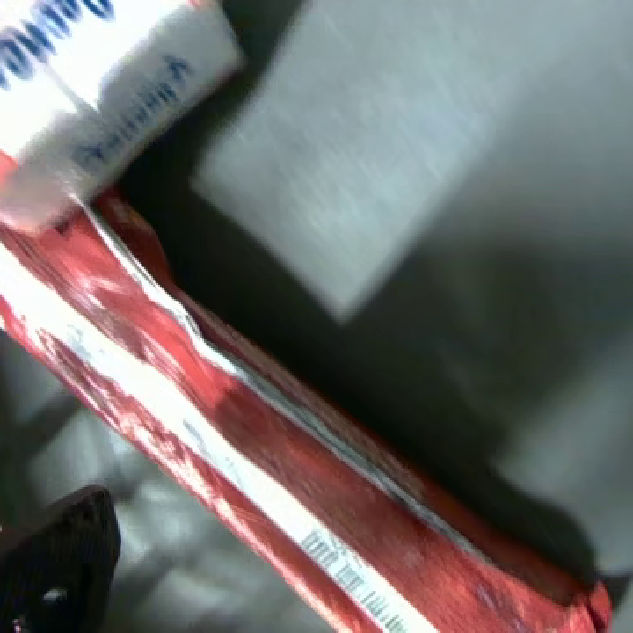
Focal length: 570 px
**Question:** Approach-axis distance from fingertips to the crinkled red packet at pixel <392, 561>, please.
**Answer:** 1.1 centimetres.

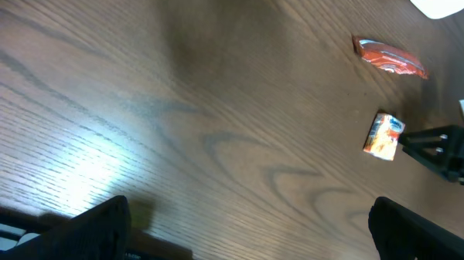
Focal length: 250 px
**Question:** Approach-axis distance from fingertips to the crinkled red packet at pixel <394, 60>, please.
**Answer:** 36.8 centimetres.

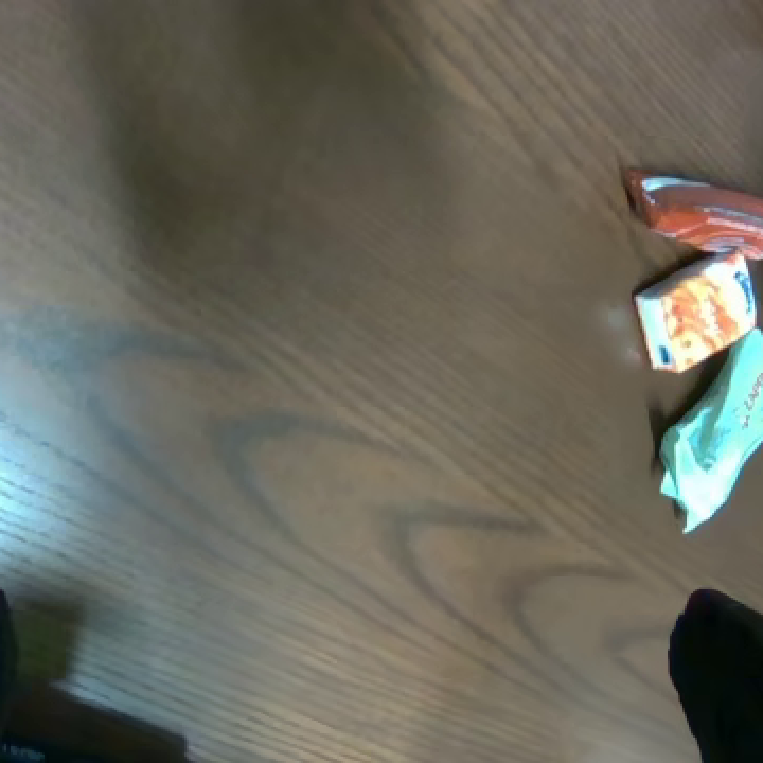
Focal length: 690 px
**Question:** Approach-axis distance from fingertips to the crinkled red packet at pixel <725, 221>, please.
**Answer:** 34.8 centimetres.

